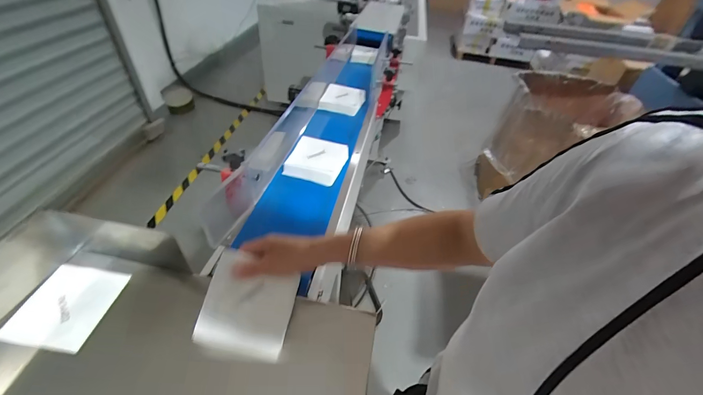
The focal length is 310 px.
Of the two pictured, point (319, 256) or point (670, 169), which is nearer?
point (670, 169)

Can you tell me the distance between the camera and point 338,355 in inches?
17.93

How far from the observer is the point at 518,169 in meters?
1.666

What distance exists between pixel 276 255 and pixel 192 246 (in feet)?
5.235

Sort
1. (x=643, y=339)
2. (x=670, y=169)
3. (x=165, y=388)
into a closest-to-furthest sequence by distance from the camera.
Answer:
(x=643, y=339) < (x=670, y=169) < (x=165, y=388)

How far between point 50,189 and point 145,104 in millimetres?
735

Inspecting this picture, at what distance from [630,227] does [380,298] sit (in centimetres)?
131.2

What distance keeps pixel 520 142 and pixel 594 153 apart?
1634 mm

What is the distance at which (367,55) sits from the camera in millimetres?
1263

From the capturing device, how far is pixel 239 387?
0.565 metres

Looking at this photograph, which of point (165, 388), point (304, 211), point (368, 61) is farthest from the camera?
point (368, 61)

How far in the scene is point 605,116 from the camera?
5.566 ft

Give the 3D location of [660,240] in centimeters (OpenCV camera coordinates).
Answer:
(15.7, 2.2, 15.7)

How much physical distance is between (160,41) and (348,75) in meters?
1.895

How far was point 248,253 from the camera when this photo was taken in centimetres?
46.3

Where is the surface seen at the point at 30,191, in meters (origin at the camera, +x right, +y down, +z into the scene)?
(-1.697, -0.030, 1.633)

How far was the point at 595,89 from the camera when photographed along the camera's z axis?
1755mm

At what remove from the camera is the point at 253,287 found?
44.8 cm

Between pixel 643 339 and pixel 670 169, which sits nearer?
pixel 643 339

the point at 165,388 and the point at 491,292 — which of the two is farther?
the point at 165,388

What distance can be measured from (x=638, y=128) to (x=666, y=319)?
0.117 meters

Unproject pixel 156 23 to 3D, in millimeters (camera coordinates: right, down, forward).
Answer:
(-1402, -1248, 2221)

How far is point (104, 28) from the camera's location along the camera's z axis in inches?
64.45
